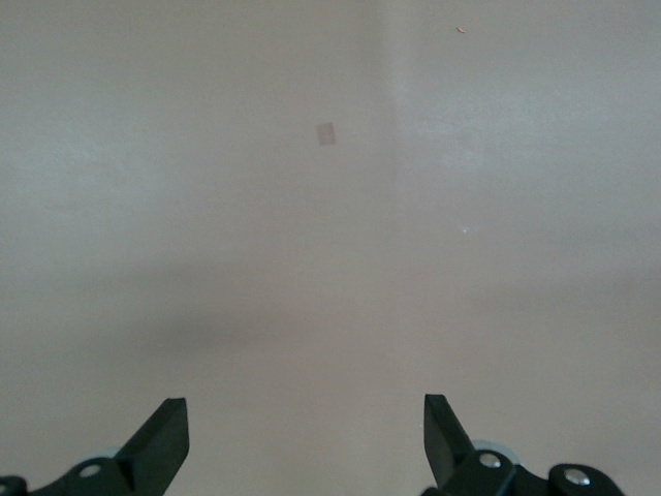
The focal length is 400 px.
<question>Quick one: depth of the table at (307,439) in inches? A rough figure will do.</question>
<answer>25</answer>
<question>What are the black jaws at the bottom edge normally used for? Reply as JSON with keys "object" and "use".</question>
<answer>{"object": "gripper jaws", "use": "grasping and holding objects"}</answer>
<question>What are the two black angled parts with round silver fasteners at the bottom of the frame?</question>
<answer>They look like the fingers of the gripper the camera is mounted on.</answer>
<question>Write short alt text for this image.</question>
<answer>Open black gripper fingers in front of a mostly bare, pale surface with a small greyish square patch and a few specks.</answer>
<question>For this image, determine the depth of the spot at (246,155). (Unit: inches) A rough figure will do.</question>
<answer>22</answer>
